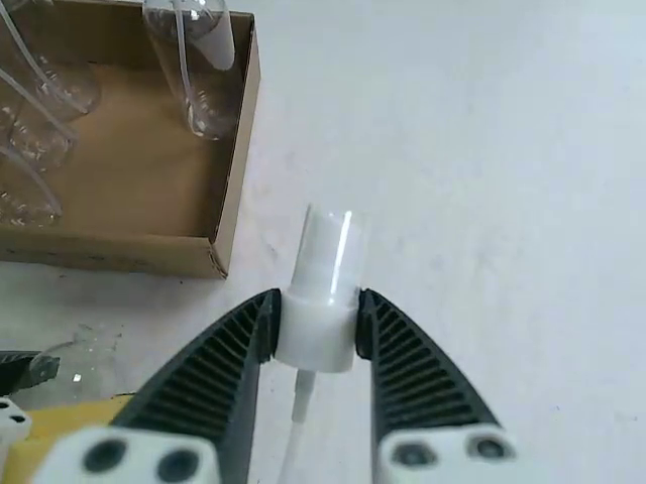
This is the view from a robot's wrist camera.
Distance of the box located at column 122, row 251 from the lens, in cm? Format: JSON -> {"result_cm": 22.8}
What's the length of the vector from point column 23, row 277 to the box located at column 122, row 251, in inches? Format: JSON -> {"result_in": 2.9}
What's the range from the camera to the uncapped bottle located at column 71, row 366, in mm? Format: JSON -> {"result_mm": 237}
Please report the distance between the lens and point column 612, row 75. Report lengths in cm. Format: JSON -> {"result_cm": 33.7}
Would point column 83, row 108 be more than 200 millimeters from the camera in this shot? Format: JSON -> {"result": true}
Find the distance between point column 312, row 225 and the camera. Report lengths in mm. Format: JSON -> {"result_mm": 139}
